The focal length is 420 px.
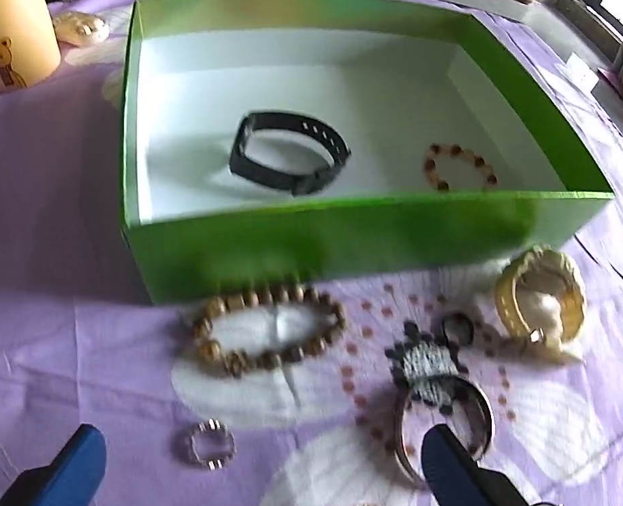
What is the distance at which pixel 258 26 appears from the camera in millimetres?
283

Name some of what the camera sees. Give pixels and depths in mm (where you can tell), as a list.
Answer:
- silver bangle (404, 452)
- brown bead bracelet (215, 350)
- red-bead bracelet (428, 164)
- yellow bear bottle (9, 19): 225 mm
- cream bangle watch (540, 289)
- black watch band (310, 181)

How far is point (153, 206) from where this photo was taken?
9.05 inches

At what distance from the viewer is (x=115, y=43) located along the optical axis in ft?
1.056

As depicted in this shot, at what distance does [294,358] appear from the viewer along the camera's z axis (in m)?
0.195

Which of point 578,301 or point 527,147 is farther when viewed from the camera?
point 527,147

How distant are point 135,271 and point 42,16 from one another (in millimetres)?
256

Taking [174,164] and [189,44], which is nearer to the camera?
[174,164]

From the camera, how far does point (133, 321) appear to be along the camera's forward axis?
19.4 cm

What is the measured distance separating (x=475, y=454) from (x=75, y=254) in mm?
246

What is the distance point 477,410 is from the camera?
202 mm

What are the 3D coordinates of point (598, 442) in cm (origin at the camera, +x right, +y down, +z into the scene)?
(19.4, 11.2, 20.4)

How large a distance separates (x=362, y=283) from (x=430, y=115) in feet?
0.573

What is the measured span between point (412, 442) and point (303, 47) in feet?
0.964

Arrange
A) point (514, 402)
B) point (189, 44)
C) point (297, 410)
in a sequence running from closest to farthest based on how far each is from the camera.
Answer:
point (297, 410) < point (514, 402) < point (189, 44)

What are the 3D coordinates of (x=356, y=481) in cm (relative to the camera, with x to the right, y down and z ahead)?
(2.4, 10.6, 17.4)

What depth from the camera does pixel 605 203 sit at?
213 mm

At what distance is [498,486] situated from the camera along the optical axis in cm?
7.7
